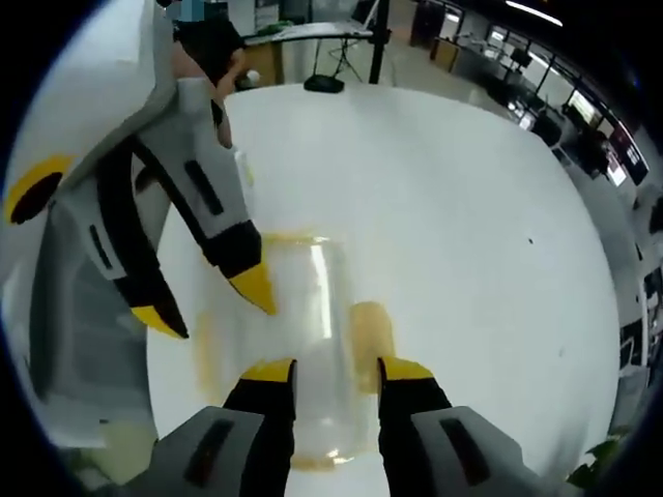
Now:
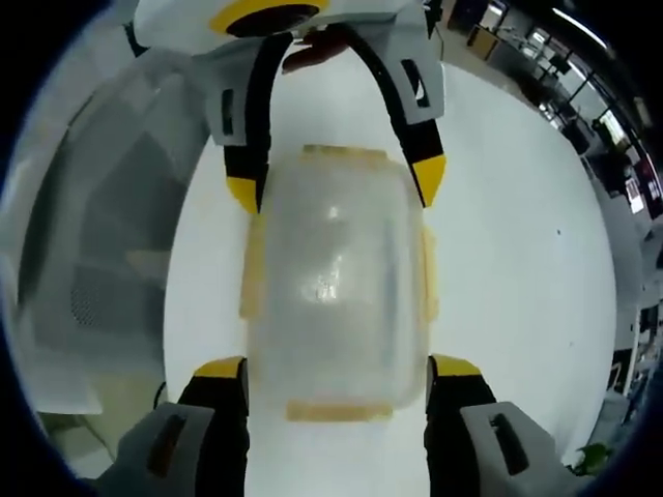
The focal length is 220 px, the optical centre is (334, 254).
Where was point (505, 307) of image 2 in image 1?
[465, 340]
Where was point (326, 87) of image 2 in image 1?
[269, 144]
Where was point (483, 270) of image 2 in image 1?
[434, 309]
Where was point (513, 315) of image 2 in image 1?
[478, 346]
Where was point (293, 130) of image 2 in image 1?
hidden
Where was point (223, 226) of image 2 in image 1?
[184, 296]
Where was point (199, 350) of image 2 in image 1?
[178, 399]
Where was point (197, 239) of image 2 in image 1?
hidden
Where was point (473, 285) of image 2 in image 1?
[423, 326]
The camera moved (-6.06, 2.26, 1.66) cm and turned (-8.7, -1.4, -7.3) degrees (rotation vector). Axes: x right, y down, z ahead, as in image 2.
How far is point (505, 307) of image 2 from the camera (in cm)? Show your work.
In image 1: (465, 340)
Lens distortion: too large to triangulate
Depth: about 20.0 cm
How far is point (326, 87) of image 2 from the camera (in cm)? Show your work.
In image 1: (269, 144)
Lens distortion: too large to triangulate
Depth: about 27.2 cm
